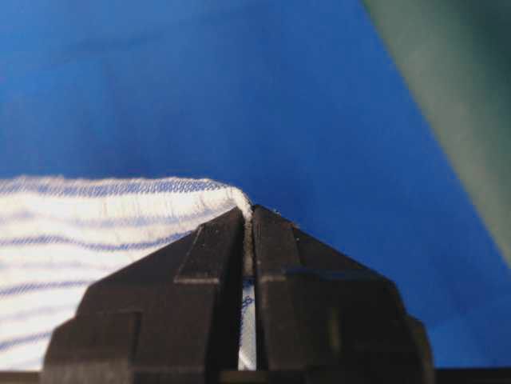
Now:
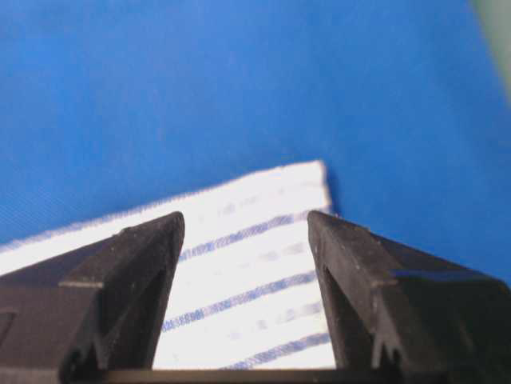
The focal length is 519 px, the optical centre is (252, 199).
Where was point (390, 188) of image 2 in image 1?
[320, 142]
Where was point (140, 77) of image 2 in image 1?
[141, 84]
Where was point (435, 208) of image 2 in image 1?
[353, 153]
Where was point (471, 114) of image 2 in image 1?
[374, 90]
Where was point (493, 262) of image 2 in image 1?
[397, 184]
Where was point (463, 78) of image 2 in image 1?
[366, 68]
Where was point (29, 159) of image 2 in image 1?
[68, 141]
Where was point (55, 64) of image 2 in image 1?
[82, 80]
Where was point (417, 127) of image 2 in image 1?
[336, 102]
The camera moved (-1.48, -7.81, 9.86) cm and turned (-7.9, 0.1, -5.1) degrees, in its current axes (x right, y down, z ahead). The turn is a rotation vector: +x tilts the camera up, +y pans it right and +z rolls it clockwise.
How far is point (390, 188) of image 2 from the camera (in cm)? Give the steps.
In image 1: (320, 142)
Lens distortion: small
With the camera's turn undone = (320, 142) rotated by (7.9, -0.1, 5.1) degrees = (329, 75)
Parallax in y = 75 - 188 = -113 px
Pixels from centre = 75 - 199 = -124 px
Depth = (focal length * move down - pixels from centre * move ahead) / parallax = (519 * (-7.81) - (-124) * 9.86) / (-113) = (-4053.39 - (-1222.64)) / (-113) = -2830.75 / (-113) = 25.1 cm
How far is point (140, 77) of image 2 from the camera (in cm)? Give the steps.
In image 1: (141, 84)
Lens distortion: small
With the camera's turn undone = (141, 84) rotated by (7.9, -0.1, 5.1) degrees = (150, -4)
Parallax in y = -4 - 77 = -81 px
Pixels from centre = -4 - 199 = -203 px
Depth = (focal length * move down - pixels from centre * move ahead) / parallax = (519 * (-7.81) - (-203) * 9.86) / (-81) = (-4053.39 - (-2001.58)) / (-81) = -2051.81 / (-81) = 25.3 cm
